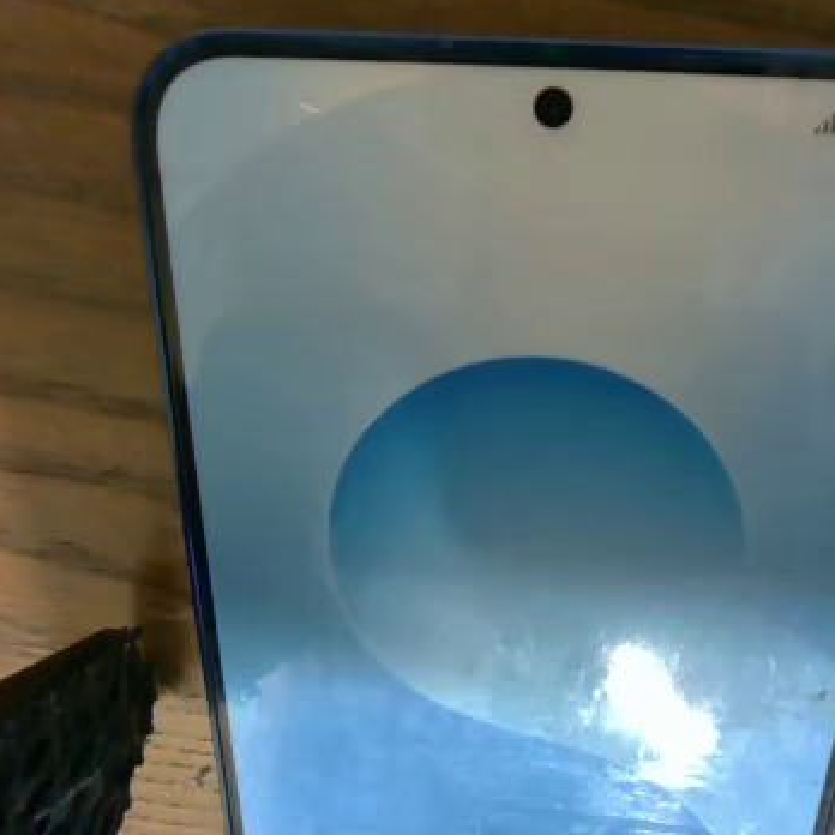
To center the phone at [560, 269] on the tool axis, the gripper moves 0 cm right and 5 cm up.
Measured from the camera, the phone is 7 cm away.
